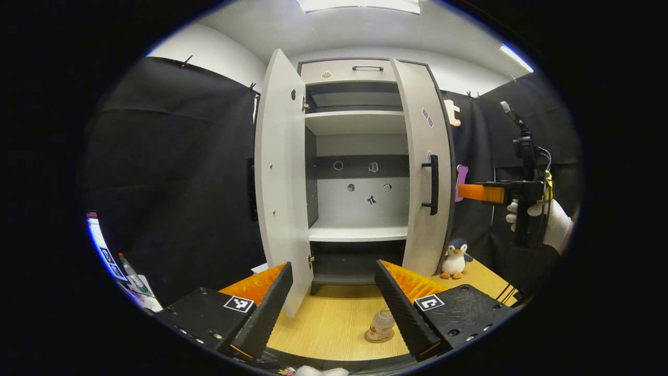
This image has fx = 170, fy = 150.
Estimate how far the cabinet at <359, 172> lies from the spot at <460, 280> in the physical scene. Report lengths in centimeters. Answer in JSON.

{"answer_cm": 77.5}

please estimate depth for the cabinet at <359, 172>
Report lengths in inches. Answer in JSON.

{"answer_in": 29.2}

